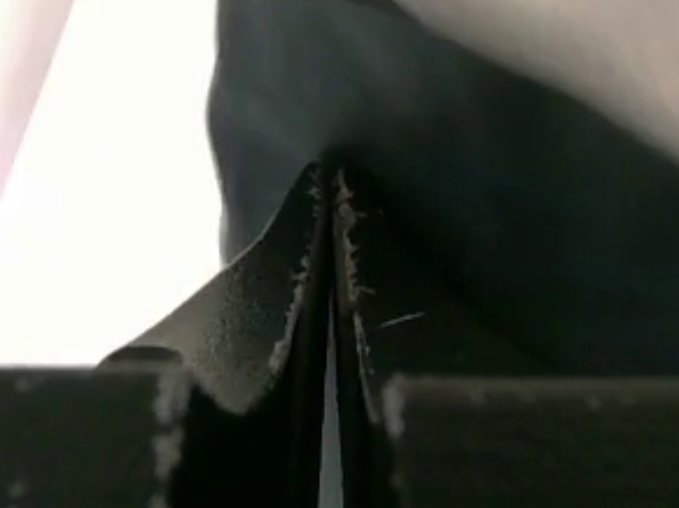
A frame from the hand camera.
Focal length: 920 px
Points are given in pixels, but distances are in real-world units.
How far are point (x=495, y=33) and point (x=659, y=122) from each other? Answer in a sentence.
The vector from point (x=495, y=33) to point (x=659, y=122) has a length of 3.2 centimeters.

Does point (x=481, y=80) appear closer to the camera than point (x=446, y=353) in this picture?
no

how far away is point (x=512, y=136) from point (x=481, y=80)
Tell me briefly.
Between point (x=481, y=80) and point (x=512, y=136), the distance is 1.0 centimeters.

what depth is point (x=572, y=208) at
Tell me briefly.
The range from the camera to point (x=572, y=208) is 13.1 centimeters.

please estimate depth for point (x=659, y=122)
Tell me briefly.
The depth of point (x=659, y=122) is 11.9 centimeters.

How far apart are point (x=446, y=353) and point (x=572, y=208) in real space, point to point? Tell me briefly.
The distance from point (x=446, y=353) to point (x=572, y=208) is 5.3 centimeters.

